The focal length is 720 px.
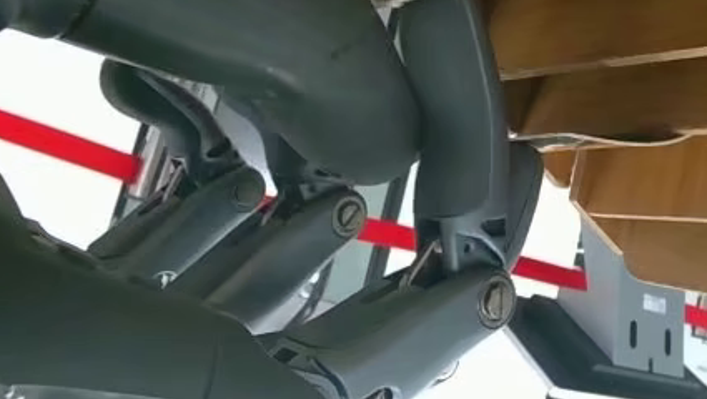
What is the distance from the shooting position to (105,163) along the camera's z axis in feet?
4.199

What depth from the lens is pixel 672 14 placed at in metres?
0.133

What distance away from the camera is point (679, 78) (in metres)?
0.157

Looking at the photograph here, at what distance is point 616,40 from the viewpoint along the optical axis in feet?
0.471

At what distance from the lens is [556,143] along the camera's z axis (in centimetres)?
18.9
